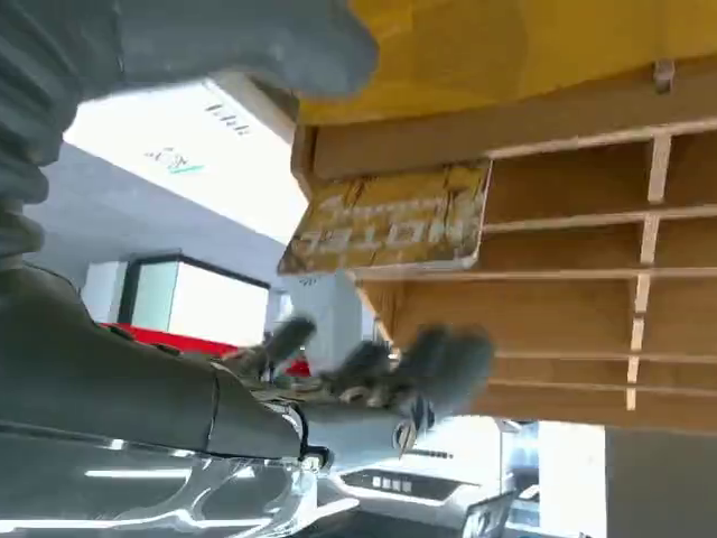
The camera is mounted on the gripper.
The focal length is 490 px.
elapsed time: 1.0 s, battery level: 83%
Find the depth of the surface at (702, 156). [mm]
Answer: 135 millimeters
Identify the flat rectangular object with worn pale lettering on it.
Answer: It is a yellow and brown printed sign or card with a weathered look.
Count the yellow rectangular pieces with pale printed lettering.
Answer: Just one.
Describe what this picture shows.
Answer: A grey robotic hand and arm are seen close up in a bright room, with a yellow printed card, brown wooden shelving or slats, a yellow surface and white equipment around them.
Am I right that the surface at (597, 163) is closer to the camera than the surface at (652, 161), or not?
Answer: no
What's the depth of the yellow printed card located at (389, 229) in this frame (mm)?
Answer: 130 millimeters
Which of the surface at (390, 311) or the surface at (613, 219) is the shorter distance from the camera?
Answer: the surface at (613, 219)
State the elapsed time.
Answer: 1.0 s
